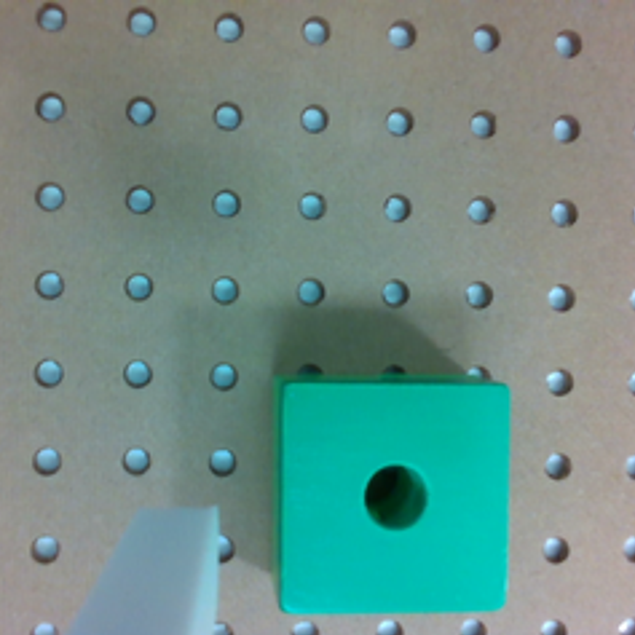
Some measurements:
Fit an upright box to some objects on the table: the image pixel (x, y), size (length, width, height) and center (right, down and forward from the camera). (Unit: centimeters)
green block: [392, 494]; [5.7, 5.7, 3.1]; [1.6, 4.4, 22.1] cm

